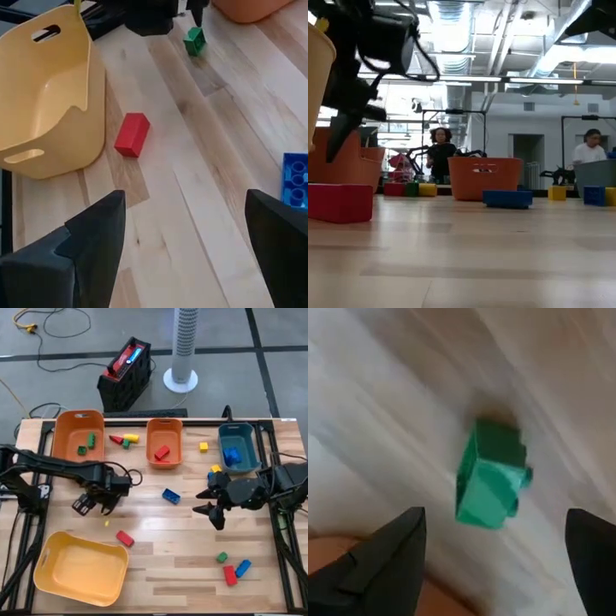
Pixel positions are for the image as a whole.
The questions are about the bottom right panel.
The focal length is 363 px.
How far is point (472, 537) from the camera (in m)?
0.200
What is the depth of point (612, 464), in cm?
17.6
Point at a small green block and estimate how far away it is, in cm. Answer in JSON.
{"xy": [493, 474], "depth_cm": 14.0}
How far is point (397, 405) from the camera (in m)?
0.157
